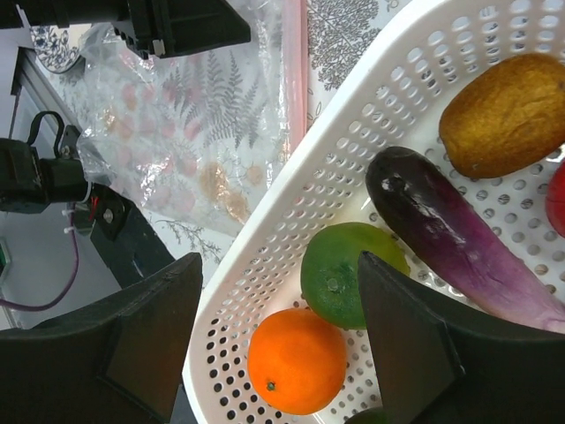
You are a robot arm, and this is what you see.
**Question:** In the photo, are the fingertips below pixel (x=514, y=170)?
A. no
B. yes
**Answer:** B. yes

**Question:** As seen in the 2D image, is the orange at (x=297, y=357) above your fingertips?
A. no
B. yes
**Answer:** A. no

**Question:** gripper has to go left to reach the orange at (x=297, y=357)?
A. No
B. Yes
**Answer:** A. No

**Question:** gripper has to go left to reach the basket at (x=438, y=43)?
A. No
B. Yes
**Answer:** A. No

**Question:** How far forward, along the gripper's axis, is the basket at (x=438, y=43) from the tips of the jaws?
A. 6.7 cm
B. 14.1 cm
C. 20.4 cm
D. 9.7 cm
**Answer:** D. 9.7 cm

